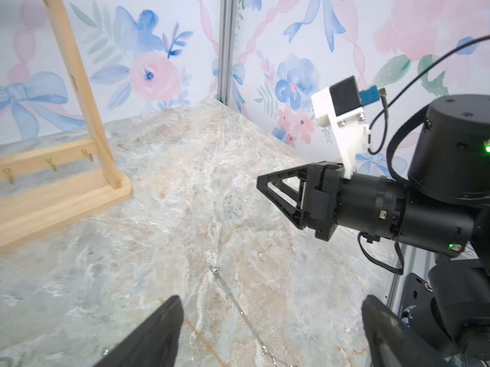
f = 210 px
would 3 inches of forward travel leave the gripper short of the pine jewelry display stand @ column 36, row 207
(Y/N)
Y
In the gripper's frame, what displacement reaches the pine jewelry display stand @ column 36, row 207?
Left: 14.2 inches / down: 3.1 inches / forward: 8.0 inches
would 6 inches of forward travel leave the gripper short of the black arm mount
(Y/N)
N
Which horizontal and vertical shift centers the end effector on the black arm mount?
Right: 5.8 inches / up: 0.6 inches
